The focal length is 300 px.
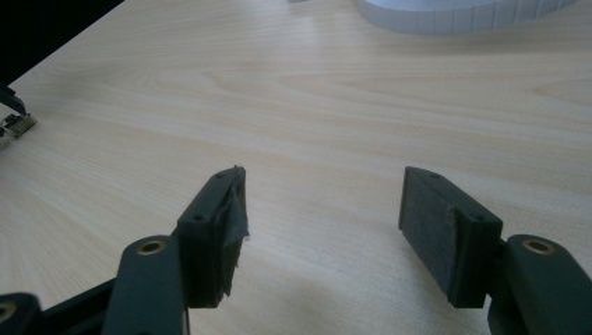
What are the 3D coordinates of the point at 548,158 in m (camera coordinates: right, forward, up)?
(0.103, 0.123, 0.004)

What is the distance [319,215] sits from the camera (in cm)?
14.5

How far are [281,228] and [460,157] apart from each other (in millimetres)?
89

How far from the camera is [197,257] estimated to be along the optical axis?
6.7 cm

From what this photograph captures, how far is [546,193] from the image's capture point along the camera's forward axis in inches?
4.56

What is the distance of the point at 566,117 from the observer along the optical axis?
130mm

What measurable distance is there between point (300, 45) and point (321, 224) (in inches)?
6.21

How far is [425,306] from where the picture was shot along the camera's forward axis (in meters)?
0.109

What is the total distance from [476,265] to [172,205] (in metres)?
0.162

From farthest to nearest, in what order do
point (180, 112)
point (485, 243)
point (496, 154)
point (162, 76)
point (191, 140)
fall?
point (162, 76) > point (180, 112) > point (191, 140) > point (496, 154) > point (485, 243)

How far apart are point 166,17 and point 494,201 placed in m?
0.430

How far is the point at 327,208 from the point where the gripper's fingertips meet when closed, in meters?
0.036

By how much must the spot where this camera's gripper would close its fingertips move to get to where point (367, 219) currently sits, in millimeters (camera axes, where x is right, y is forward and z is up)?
(23, 23, -17)

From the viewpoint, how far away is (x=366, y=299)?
4.59 inches

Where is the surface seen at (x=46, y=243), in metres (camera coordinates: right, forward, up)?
(-0.168, 0.203, -0.052)

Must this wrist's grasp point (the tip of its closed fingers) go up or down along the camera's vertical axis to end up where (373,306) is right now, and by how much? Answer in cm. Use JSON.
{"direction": "down", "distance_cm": 4.6}

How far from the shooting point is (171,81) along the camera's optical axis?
28.2cm

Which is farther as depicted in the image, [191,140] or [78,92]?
[78,92]

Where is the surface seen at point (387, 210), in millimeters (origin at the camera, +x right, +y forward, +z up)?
(41, 134, -19)

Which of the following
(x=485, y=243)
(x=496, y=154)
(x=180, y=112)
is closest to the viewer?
(x=485, y=243)

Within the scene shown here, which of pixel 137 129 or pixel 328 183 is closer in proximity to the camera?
pixel 328 183

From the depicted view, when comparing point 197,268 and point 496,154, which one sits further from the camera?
point 496,154

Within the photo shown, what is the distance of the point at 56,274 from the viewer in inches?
7.15

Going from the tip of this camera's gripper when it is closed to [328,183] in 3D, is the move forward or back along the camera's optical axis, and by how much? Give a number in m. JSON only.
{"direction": "forward", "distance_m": 0.041}

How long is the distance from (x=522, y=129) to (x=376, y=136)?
64 millimetres

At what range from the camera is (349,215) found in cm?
13.9

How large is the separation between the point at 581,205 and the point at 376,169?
0.076m
